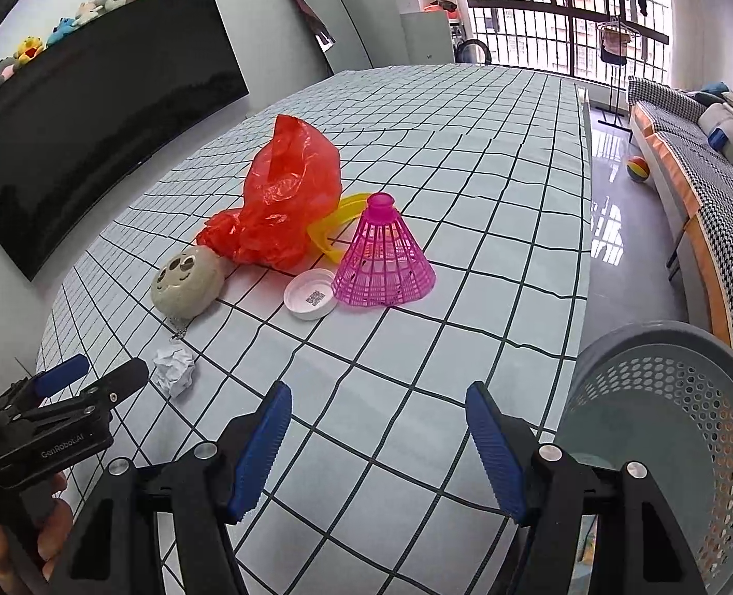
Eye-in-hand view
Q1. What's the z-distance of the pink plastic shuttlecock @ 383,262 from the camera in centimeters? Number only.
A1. 18.8

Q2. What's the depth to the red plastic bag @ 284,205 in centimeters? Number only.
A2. 18.6

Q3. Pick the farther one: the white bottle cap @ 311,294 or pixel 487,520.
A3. white bottle cap @ 311,294

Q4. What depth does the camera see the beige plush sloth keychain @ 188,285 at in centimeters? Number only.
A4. 22.3

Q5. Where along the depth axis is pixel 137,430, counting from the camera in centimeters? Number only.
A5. 18.6

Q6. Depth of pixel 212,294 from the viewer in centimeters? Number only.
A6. 23.8

